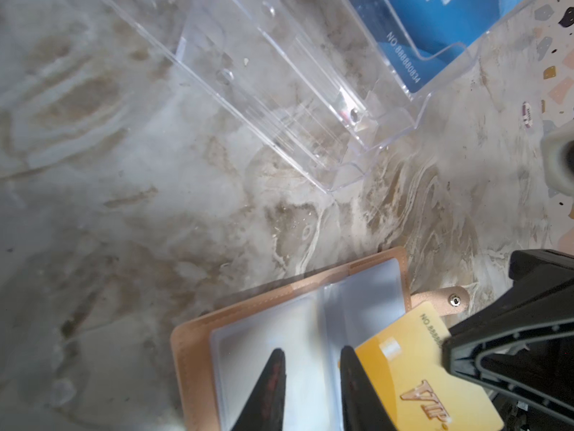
Input: If the blue credit card at (443, 21) were pushed to the left in the image, would it end up nearer the photo's centre?
Output: yes
Input: With 12 o'clock as straight ahead, which is closer to the direction of the gold VIP card at (429, 400) for a viewer at the camera looking where it looks: 9 o'clock or 3 o'clock?
Output: 3 o'clock
Input: If a loop walks image rows from top to bottom, which of the blue credit card at (443, 21) or the gold VIP card at (429, 400) does it hit first?
Output: the blue credit card
